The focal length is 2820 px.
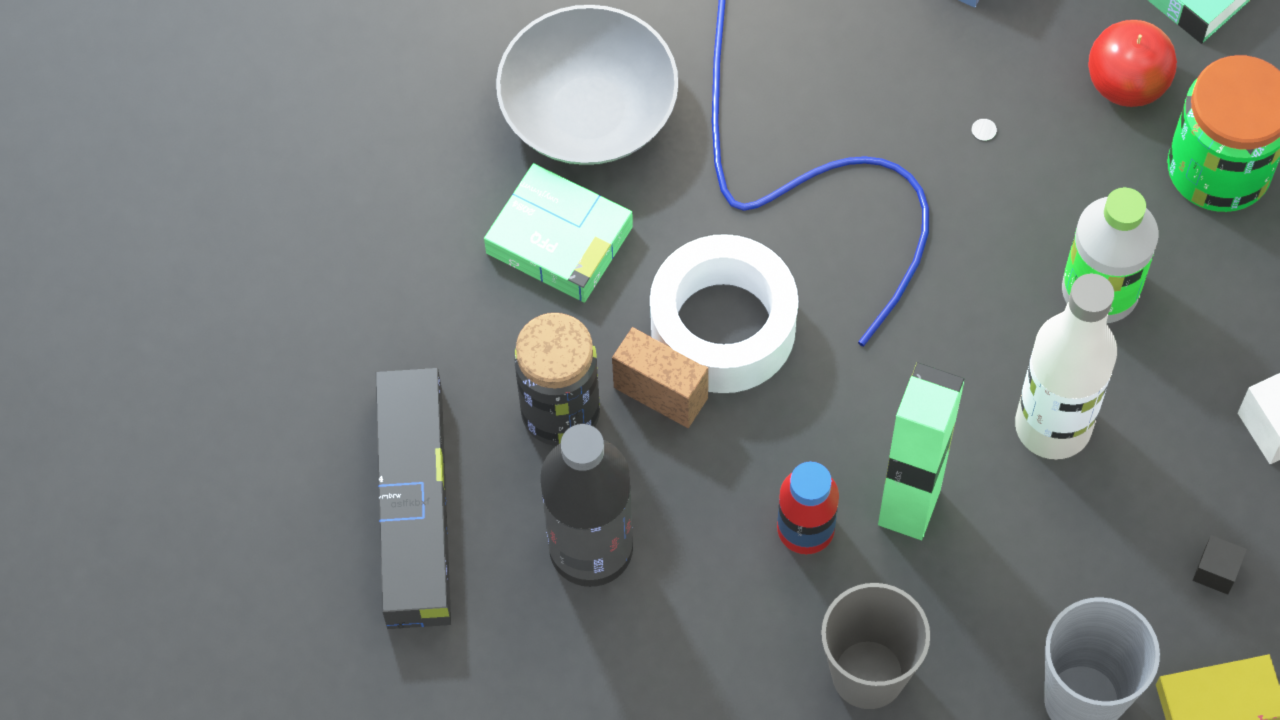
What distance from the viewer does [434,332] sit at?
223.5 centimetres

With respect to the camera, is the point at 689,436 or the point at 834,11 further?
the point at 834,11

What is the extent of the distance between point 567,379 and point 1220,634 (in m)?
0.53

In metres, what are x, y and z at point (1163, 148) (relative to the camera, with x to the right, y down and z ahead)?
(0.426, -0.172, 2.295)

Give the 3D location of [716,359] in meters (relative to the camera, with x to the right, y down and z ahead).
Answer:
(0.059, 0.000, 2.168)

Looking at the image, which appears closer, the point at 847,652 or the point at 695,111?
the point at 847,652

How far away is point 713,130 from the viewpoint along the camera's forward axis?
2.30m

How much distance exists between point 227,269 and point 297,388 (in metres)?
0.12

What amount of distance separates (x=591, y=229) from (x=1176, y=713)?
1.935 feet

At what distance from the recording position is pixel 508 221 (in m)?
2.24

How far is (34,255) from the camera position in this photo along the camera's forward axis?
7.444ft

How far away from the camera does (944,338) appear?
7.303 feet

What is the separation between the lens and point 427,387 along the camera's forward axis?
217.1 cm

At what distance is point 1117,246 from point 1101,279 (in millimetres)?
150

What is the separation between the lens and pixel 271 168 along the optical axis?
2.30 metres

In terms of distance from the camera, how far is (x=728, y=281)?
2244 mm

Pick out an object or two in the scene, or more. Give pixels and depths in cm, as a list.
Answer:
- box (558, 232): 224.0 cm

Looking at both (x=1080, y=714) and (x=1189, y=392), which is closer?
(x=1080, y=714)
